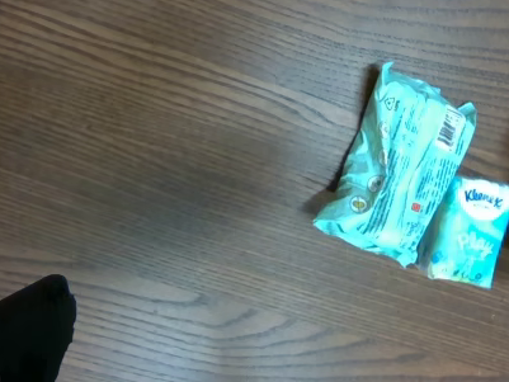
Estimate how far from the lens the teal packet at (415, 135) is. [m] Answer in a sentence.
Along the camera's viewing axis, the teal packet at (415, 135) is 0.272 m out.
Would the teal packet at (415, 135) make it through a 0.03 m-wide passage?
No
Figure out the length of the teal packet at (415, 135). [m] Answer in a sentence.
The length of the teal packet at (415, 135) is about 0.118 m.
